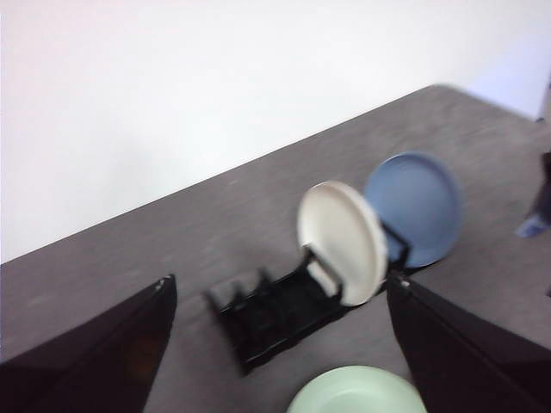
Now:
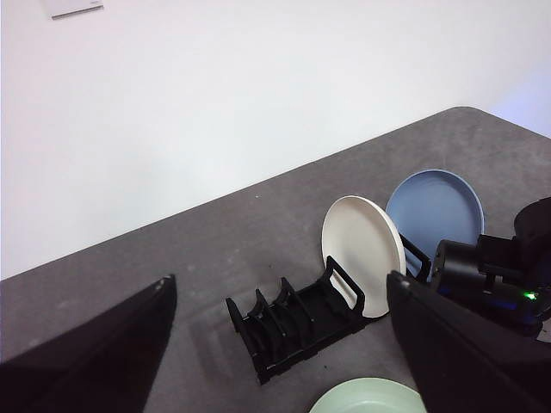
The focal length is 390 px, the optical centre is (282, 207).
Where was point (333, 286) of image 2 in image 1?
[313, 273]
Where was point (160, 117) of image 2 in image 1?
[127, 102]
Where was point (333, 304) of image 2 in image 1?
[313, 292]
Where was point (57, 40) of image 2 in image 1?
[9, 24]
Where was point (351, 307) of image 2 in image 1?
[331, 295]
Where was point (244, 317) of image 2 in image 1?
[223, 309]
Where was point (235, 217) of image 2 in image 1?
[212, 204]
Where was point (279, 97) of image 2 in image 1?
[253, 79]
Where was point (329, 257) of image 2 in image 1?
[306, 246]
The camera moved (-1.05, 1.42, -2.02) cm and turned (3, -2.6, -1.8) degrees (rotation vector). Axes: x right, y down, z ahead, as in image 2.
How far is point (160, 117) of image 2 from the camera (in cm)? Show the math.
Match in image 1: (127, 102)
Lens distortion: small
Without the rotation = (127, 102) rotated by (-3, 2.6, 1.8) degrees = (152, 121)
Parallax in x = 152 - 160 = -8 px, too small to triangulate
Depth by eye ~ 82.3 cm
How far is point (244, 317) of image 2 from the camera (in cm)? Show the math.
Match in image 1: (223, 309)
Lens distortion: small
Without the rotation = (223, 309) rotated by (-3, 2.6, 1.8) degrees = (237, 329)
Parallax in y = 329 - 317 = 12 px
Pixels from centre = 329 - 207 = 122 px
Depth = (focal length * move down - pixels from centre * move ahead) / parallax = (390 * 1.42 - 122 * (-2.02)) / 12 = (553.8 - (-246.44)) / 12 = 800.24 / 12 = 66.7 cm
